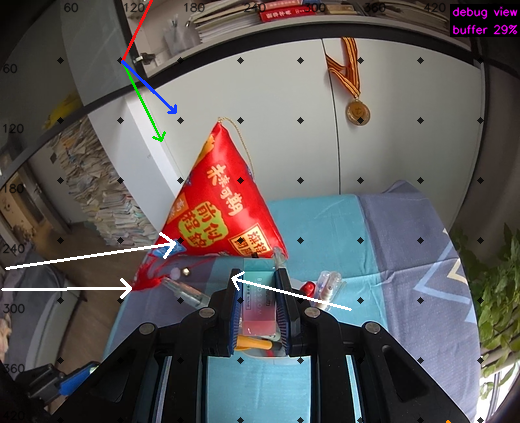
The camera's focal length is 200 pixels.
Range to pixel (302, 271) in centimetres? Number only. 27.1
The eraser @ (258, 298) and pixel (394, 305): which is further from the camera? pixel (394, 305)
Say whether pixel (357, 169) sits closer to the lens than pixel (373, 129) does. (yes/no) no
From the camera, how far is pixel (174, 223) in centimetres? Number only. 25.9
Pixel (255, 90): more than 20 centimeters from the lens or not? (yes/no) yes
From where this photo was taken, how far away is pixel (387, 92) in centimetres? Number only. 34.1
